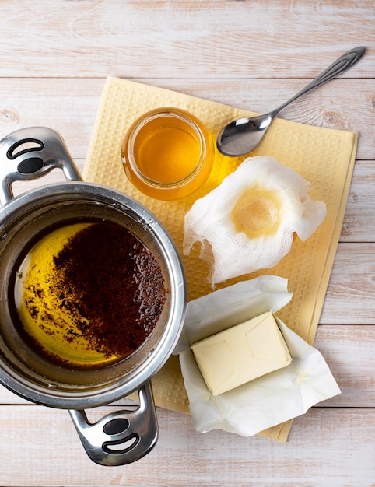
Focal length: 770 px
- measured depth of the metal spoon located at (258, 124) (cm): 85.5
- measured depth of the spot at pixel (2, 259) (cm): 78.9
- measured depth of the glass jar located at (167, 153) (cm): 84.0
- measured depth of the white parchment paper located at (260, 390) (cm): 84.3
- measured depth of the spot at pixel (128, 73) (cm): 88.3
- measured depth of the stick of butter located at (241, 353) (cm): 82.6
